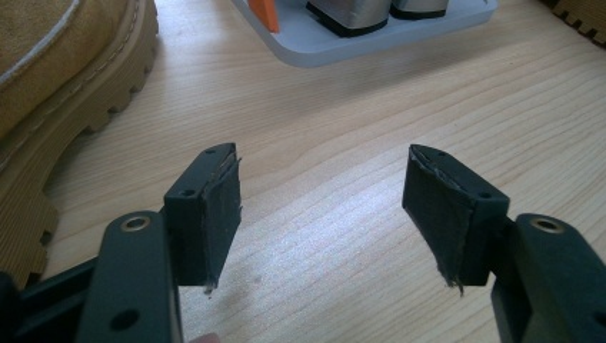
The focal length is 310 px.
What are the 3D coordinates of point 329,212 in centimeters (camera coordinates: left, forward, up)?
(-1.4, 15.9, -2.1)

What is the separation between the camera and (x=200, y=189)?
3.07 inches

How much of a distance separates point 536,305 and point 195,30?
249 millimetres

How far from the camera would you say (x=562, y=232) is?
6.7cm

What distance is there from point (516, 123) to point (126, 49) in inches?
10.07

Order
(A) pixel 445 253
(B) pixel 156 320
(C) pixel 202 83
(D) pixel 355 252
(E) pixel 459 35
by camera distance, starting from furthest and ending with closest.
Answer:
(E) pixel 459 35, (C) pixel 202 83, (D) pixel 355 252, (A) pixel 445 253, (B) pixel 156 320

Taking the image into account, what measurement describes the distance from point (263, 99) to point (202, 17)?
0.329 ft

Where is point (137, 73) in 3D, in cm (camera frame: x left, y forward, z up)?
(9.6, 18.1, 5.7)

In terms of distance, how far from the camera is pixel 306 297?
13.3 cm

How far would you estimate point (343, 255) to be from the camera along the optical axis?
14.7 centimetres

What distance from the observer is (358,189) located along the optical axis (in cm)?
16.9

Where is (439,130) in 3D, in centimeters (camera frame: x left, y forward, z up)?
(-9.1, 20.4, 2.6)

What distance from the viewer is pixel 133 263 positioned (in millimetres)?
60

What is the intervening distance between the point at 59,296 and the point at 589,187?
26.4 cm

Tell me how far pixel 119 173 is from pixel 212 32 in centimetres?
13.3

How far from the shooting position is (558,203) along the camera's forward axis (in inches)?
7.16

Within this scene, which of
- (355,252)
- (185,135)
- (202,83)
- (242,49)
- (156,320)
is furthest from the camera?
(242,49)

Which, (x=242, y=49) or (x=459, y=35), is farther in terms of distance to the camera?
(x=459, y=35)

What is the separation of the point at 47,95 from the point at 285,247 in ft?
0.388

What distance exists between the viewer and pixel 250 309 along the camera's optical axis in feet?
0.420

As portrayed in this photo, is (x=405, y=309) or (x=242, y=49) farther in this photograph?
(x=242, y=49)

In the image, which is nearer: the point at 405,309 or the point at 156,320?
the point at 156,320

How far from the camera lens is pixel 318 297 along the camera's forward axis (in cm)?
13.4
